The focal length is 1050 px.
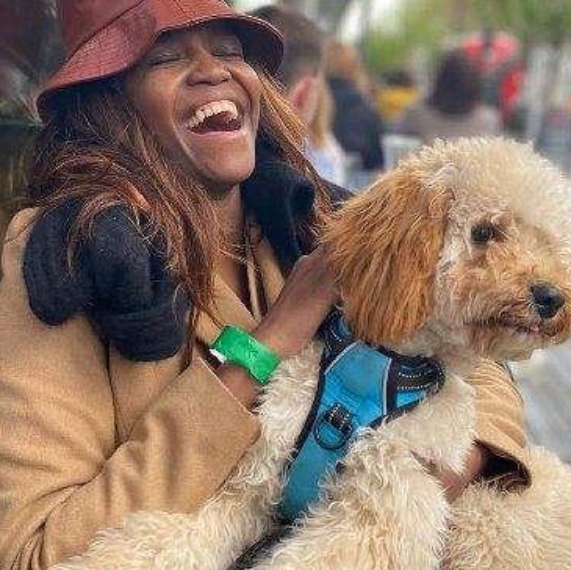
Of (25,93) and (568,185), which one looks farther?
(25,93)

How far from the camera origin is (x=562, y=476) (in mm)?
1901

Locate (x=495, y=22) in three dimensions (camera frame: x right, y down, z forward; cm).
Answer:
(804, -1004, 3985)

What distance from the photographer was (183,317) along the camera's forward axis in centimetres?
178

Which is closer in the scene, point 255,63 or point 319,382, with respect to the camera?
point 319,382

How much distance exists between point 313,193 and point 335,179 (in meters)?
2.75

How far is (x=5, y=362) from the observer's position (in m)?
1.70

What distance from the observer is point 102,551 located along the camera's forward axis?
157 centimetres

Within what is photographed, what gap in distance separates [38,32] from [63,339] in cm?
138

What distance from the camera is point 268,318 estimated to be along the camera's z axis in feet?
5.87

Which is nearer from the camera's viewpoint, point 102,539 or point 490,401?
point 102,539

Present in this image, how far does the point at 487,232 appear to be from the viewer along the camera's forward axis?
1.62 m

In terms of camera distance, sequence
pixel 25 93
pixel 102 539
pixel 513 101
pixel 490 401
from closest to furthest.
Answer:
pixel 102 539, pixel 490 401, pixel 25 93, pixel 513 101

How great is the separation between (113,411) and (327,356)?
39cm

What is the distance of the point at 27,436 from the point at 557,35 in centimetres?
3411

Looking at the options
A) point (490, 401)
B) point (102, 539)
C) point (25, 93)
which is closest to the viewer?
point (102, 539)

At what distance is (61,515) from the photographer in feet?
5.41

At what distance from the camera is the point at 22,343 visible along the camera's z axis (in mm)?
1699

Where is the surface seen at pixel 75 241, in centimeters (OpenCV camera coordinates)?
(-33, -7, 166)

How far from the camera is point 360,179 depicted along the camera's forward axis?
6.65 metres

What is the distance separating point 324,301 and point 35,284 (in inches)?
18.3

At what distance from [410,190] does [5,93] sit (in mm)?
1546

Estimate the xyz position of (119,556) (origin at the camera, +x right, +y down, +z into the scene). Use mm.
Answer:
(-244, 398, 1548)
